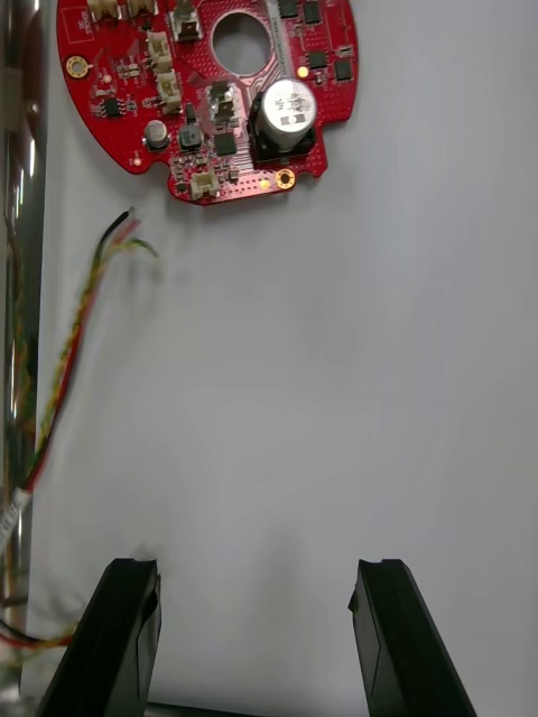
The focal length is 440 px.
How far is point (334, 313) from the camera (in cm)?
15.4
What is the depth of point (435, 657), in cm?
7.7
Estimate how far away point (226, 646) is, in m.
0.172
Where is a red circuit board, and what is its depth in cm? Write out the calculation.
Pixel: (94, 61)
Endpoints: (73, 101), (353, 101)
Size in pixels = 353 - 73 = 280 px
Physical size ≈ 8.6 cm
Depth = focal length × physical size / size in pixels = 440 × 8.6 / 280 = 13.5 cm
